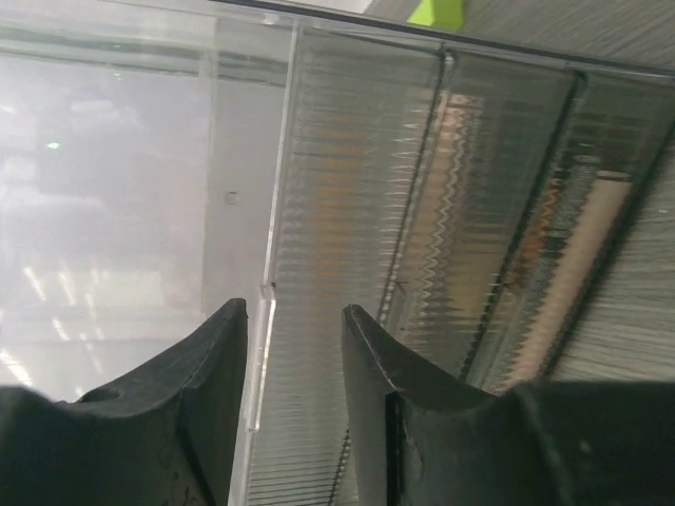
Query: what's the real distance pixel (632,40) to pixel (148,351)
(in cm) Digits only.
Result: 35.4
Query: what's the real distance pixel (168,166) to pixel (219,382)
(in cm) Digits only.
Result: 21.7
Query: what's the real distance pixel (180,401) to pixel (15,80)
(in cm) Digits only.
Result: 25.1
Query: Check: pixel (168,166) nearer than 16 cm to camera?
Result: no
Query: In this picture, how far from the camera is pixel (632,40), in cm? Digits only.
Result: 21.1
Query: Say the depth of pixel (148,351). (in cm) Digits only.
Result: 34.6
